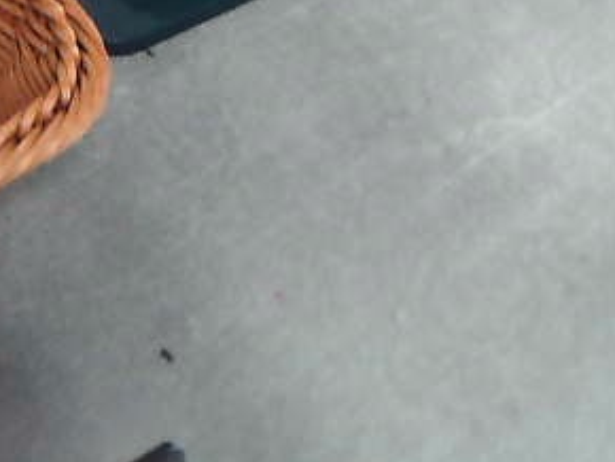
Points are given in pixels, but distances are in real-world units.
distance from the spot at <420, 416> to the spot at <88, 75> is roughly 0.158m
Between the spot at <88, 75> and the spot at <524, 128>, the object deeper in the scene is the spot at <524, 128>.
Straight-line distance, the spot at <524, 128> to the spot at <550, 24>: 0.061m.
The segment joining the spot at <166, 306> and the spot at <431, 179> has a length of 0.115m.
